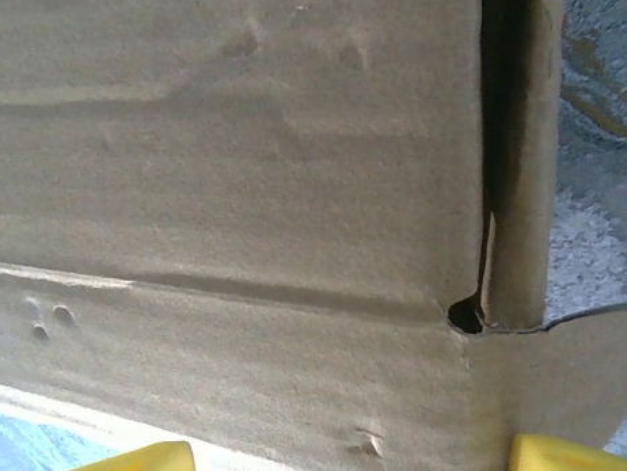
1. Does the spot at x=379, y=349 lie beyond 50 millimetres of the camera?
yes
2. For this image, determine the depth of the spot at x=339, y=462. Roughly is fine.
~9 centimetres
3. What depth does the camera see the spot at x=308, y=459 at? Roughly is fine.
~10 centimetres
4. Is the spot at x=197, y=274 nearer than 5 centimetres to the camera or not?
no
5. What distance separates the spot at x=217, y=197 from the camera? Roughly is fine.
~10 centimetres
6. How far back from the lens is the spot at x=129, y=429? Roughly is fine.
~12 centimetres
